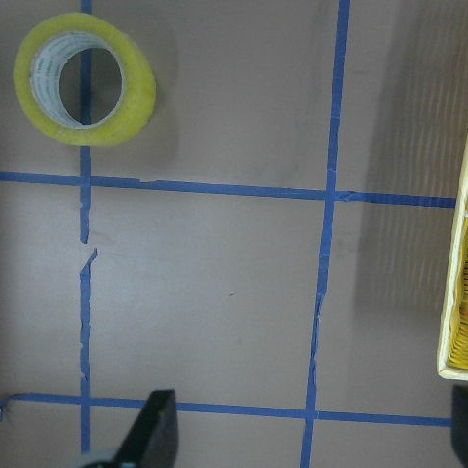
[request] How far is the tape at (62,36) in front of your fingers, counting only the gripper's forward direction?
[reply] approx. 25.4cm
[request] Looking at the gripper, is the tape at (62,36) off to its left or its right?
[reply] left
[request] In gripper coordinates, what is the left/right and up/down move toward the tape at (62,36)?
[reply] 19.9cm left / 20.2cm up
